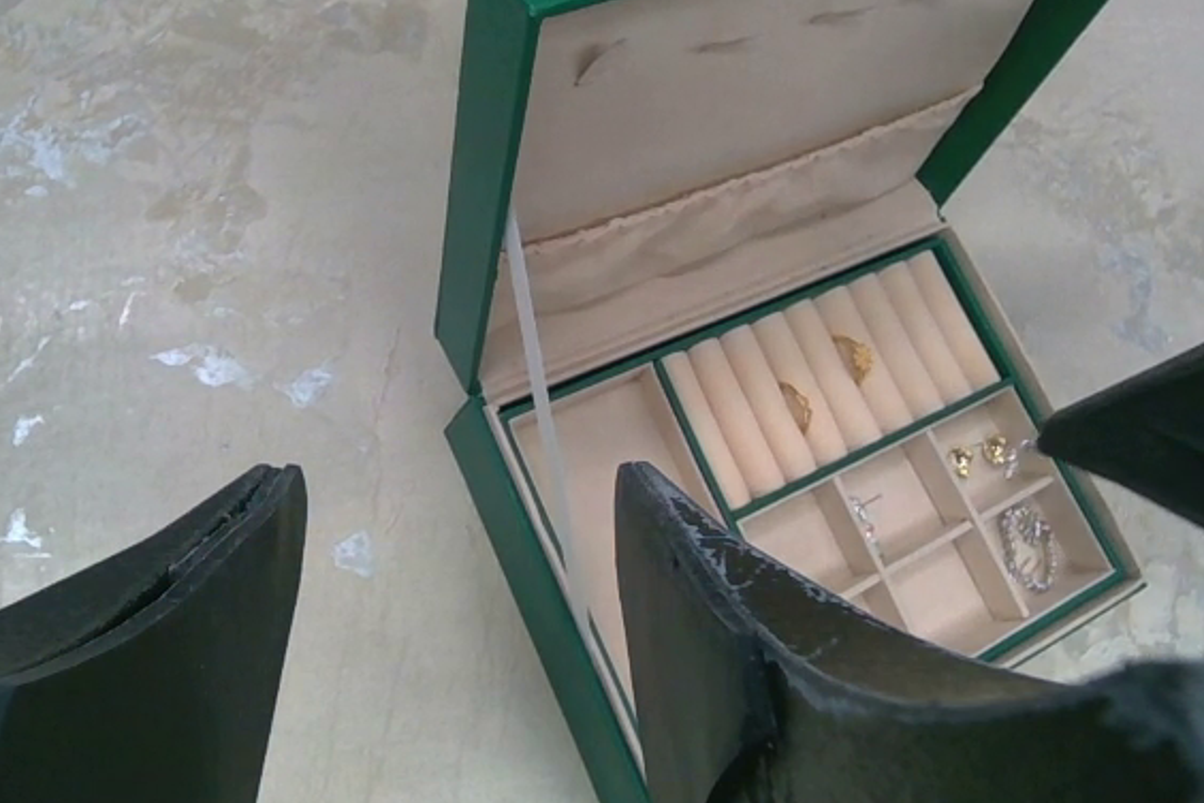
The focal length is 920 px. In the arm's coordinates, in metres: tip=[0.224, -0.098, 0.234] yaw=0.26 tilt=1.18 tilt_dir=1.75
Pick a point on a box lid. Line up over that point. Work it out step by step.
Box lid: at (739, 26)
Spot straight below the gripper: (365, 585)
Error right in the image ≈ 0.082 m
Error up in the image ≈ 0.136 m
Image right, in the arm's axes = (cos(yaw), sin(yaw)) = (cos(0.26), sin(0.26)) = (0.966, 0.257)
Image up, in the arm's axes = (-sin(yaw), cos(yaw)) = (-0.257, 0.966)
Move = error right * image right + error up * image up = 0.082 * (0.966, 0.257) + 0.136 * (-0.257, 0.966) = (0.044, 0.152) m
Goal = tip + move = (0.224, -0.098) + (0.044, 0.152) = (0.268, 0.054) m
Length of the move = sqrt(0.044^2 + 0.152^2) = 0.158 m
Lined up to begin with (within 0.02 m)? 0.158 >= 0.02, so no
